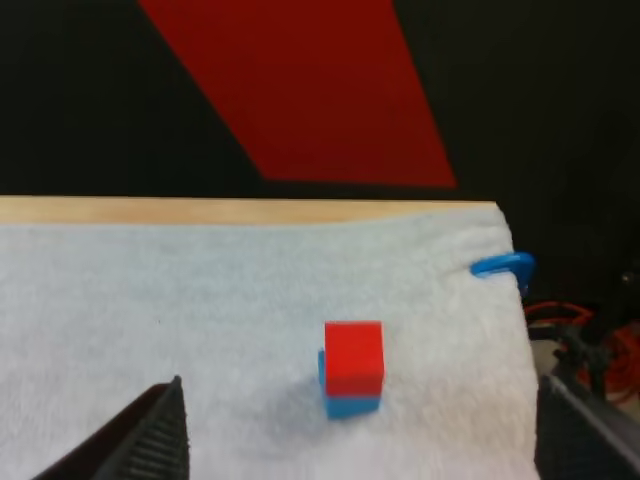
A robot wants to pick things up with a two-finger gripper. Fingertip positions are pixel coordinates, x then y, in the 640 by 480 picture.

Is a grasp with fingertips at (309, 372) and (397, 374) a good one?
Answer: Yes

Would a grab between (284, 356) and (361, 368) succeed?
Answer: No

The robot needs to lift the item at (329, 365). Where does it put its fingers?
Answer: [[310, 369], [396, 368]]

